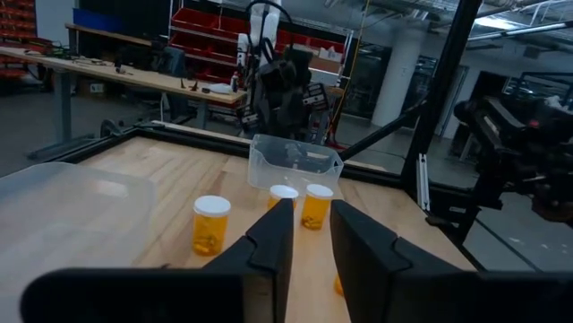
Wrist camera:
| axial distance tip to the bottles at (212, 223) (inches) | 8 |
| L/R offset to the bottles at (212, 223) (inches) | 4 to the left |
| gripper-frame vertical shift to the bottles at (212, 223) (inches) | 5 down |
